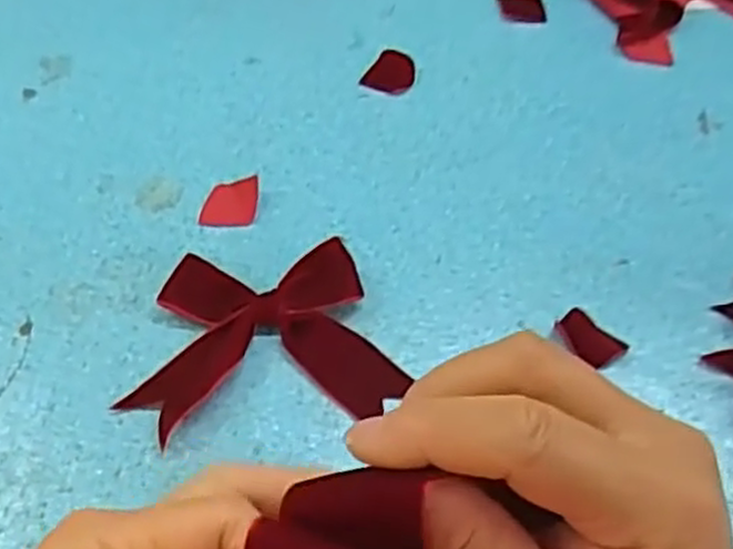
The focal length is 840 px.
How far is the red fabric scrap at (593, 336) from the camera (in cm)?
44.9
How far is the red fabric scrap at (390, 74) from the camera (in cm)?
59.2
